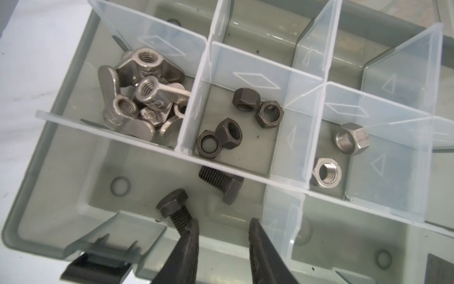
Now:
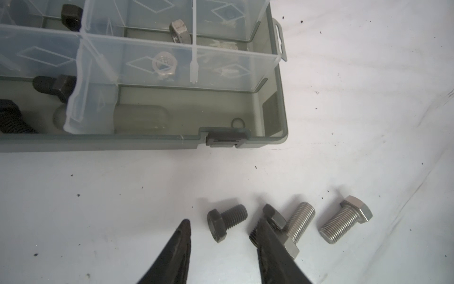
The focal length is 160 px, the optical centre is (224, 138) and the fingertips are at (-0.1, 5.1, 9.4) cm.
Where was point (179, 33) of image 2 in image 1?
[360, 147]
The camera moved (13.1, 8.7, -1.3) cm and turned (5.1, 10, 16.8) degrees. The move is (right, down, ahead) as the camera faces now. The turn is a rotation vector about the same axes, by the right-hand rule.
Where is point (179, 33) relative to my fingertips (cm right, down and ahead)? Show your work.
Same point in image 1: (360, 147)
Lens distortion: small
Corrected for the turn = (360, 147) rotated by (-5.1, -10, -16.8) degrees = (317, 128)
Parallax in x = 317 - 179 = 138 px
Pixels from centre = 317 - 224 = 93 px
Depth = (focal length · move right - pixels from centre · move ahead) / parallax = (160 · 13.1 - 93 · (-1.3)) / 138 = (2096 - (-120.9)) / 138 = 2216.9 / 138 = 16.1 cm
Right of the camera ≈ -4.6 cm
Down from the camera ≈ -9.9 cm
From the fingertips = (right, down, depth) - fingertips = (-4.6, -9.9, 16.1) - (-0.1, 5.1, 9.4) = (-4.5, -15.0, 6.7) cm
If I closed now, would that point be between the fingertips? no
